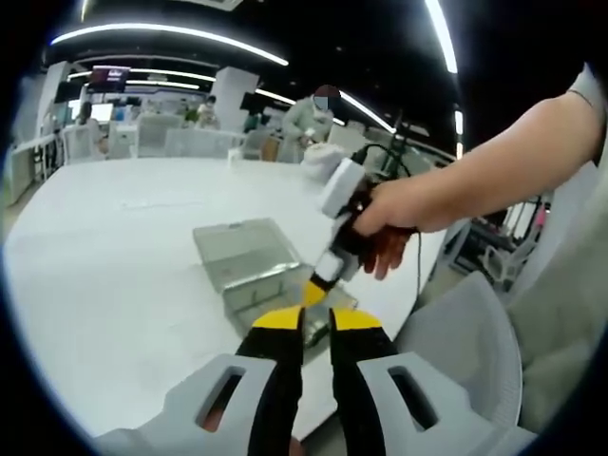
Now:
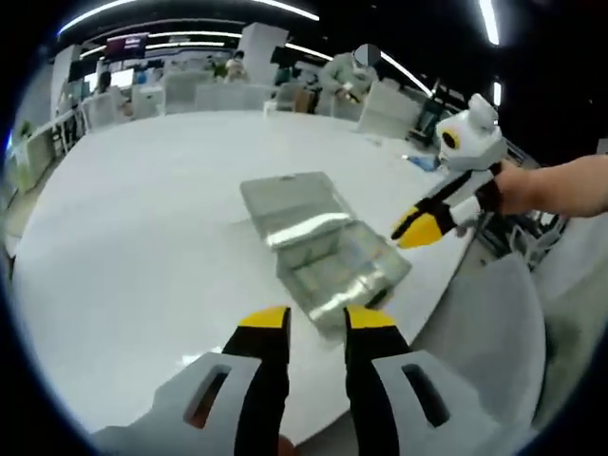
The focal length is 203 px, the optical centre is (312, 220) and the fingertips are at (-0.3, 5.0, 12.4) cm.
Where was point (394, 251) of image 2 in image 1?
[341, 290]
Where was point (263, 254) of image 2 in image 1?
[212, 296]
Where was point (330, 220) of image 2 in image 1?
[276, 264]
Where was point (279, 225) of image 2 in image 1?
[227, 269]
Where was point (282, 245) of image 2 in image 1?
[228, 287]
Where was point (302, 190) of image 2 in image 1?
[250, 236]
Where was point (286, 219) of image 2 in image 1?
[234, 264]
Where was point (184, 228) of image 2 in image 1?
[144, 269]
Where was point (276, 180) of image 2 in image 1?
[226, 226]
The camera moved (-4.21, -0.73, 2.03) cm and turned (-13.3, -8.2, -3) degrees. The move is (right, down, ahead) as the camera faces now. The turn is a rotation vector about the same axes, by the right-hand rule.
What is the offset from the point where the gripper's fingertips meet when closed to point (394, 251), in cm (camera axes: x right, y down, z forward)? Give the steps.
In image 1: (341, 290)
Lens distortion: too large to triangulate
Depth by eye: about 28.9 cm
Right of the camera: about 12.5 cm
Down from the camera: about 4.7 cm
Offset = (right, down, depth) - fingertips = (12.5, 4.7, 28.9) - (-0.3, 5.0, 12.4) = (12.8, -0.3, 16.5) cm
Would closing now pinch that exact spot? no
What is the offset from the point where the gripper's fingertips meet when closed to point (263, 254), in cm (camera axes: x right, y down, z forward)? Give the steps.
In image 1: (212, 296)
Lens distortion: too large to triangulate
Depth by eye: about 28.4 cm
Right of the camera: about -7.1 cm
Down from the camera: about 4.9 cm
Offset = (right, down, depth) - fingertips = (-7.1, 4.9, 28.4) - (-0.3, 5.0, 12.4) = (-6.8, -0.1, 16.0) cm
Would closing now pinch that exact spot? no
